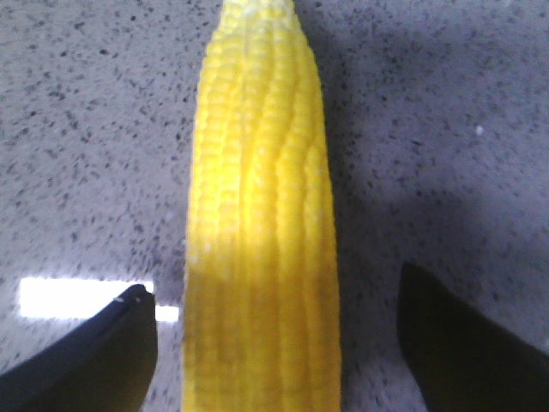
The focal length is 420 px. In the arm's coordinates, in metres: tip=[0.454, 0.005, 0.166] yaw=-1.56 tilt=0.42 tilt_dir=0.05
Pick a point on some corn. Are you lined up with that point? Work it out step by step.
Corn: pixel (262, 352)
Where the gripper would land: (282, 312)
Error right in the picture ~ -0.006 m
Error up in the picture ~ -0.010 m
Picture right, in the arm's axes = (cos(yaw), sin(yaw)) = (cos(-1.56), sin(-1.56)) = (0.011, -1.000)
Picture up, in the arm's axes = (-sin(yaw), cos(yaw)) = (1.000, 0.011)
Move = error right * picture right + error up * picture up = -0.006 * (0.011, -1.000) + (-0.010) * (1.000, 0.011) = (-0.010, 0.006) m
New position = tip + move = (0.454, 0.005) + (-0.010, 0.006) = (0.444, 0.011) m
Distance to move = sqrt((-0.010)**2 + 0.006**2) = 0.012 m
Lined up (within 0.02 m)? 0.012 < 0.02, so yes
